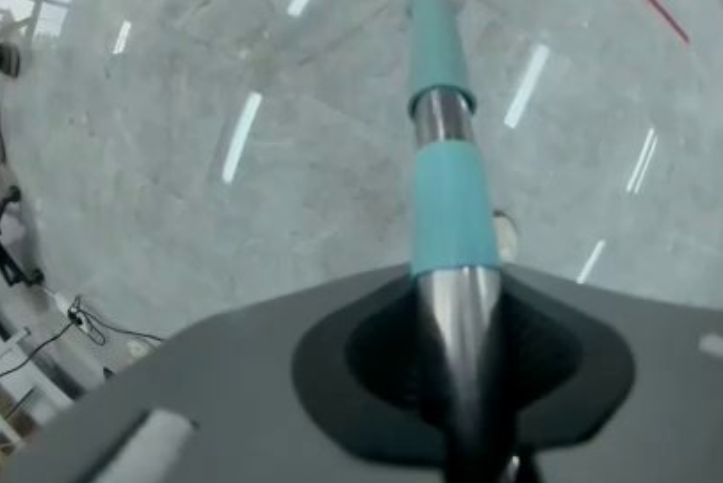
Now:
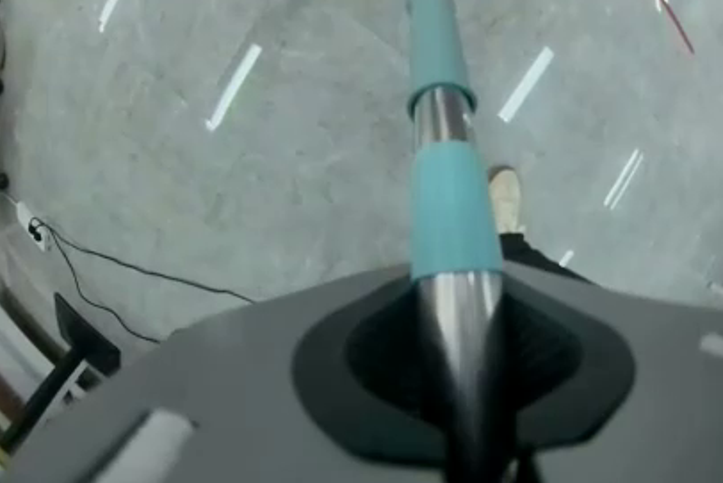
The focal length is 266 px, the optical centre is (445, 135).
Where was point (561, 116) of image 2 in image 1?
[549, 149]
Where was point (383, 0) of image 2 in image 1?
[340, 75]
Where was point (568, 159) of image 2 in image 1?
[564, 189]
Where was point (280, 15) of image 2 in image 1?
[246, 110]
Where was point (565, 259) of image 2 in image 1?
[577, 282]
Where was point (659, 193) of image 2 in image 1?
[671, 195]
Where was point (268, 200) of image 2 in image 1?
[275, 279]
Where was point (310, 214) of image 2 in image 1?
[316, 286]
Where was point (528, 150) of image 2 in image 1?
[518, 191]
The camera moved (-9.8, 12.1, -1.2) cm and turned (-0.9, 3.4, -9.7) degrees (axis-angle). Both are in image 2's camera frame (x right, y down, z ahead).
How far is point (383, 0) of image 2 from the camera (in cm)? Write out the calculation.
Same point in image 1: (340, 75)
Lens distortion: too large to triangulate
Estimated depth ≈ 54.5 cm
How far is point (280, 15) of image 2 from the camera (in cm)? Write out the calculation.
Same point in image 1: (246, 110)
Lens distortion: too large to triangulate
Estimated depth ≈ 49.4 cm
